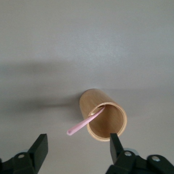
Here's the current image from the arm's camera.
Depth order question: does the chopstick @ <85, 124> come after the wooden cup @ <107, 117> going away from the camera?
nope
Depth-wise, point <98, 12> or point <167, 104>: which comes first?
point <98, 12>
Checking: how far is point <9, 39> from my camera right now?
about 333 mm
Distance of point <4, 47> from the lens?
about 334 mm
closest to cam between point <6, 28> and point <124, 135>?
point <6, 28>
